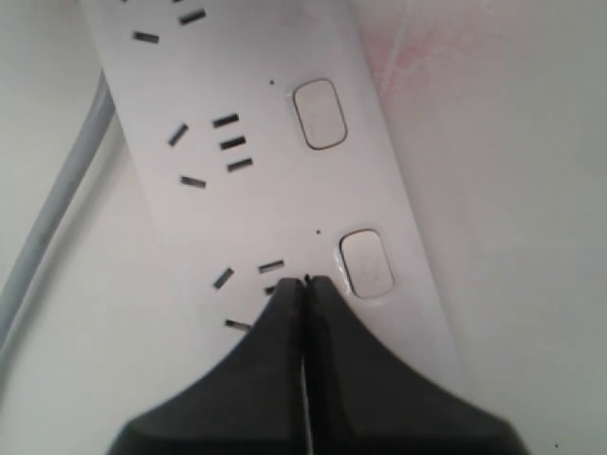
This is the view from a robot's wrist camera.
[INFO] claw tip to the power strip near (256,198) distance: 3.6 cm
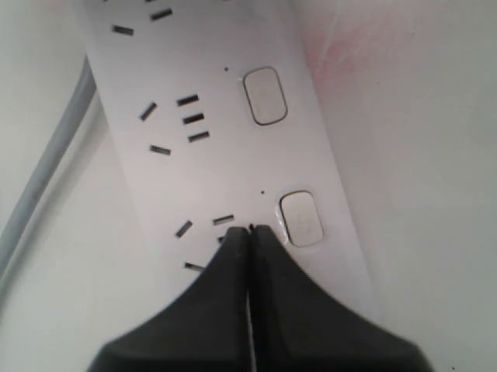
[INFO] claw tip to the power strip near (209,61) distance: 6.6 cm
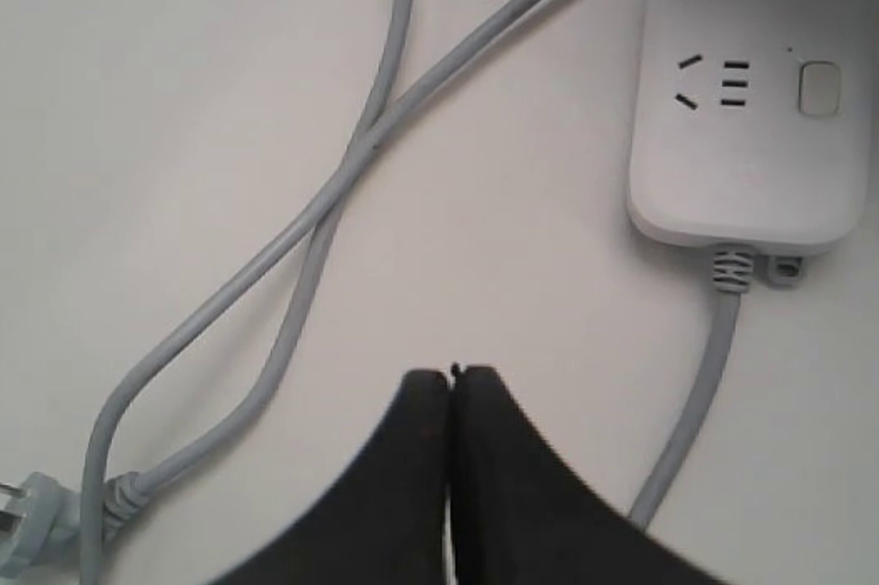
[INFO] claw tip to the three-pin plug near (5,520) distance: 23.9 cm
